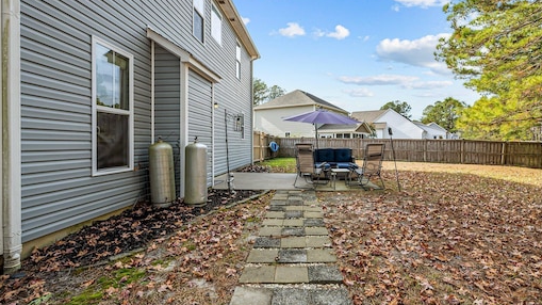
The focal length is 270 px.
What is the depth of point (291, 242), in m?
3.643
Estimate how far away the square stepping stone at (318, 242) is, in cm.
369.3
